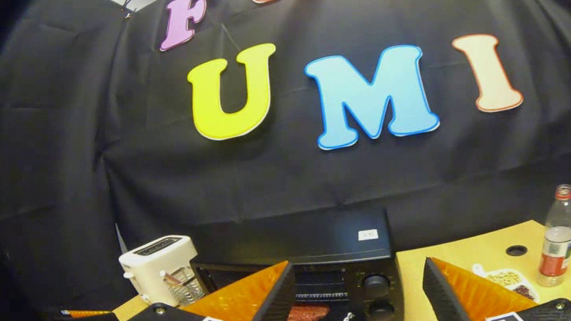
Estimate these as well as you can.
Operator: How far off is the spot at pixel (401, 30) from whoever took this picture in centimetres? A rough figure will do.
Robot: approx. 58 centimetres
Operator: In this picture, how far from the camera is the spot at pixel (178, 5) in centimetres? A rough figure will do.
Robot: approx. 81 centimetres
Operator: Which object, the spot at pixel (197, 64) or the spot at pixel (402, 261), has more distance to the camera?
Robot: the spot at pixel (197, 64)
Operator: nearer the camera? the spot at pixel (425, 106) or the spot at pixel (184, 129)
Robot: the spot at pixel (425, 106)
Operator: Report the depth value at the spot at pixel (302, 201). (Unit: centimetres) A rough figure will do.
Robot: approx. 67 centimetres
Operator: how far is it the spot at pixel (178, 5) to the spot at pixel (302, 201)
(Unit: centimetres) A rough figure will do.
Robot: approx. 101 centimetres
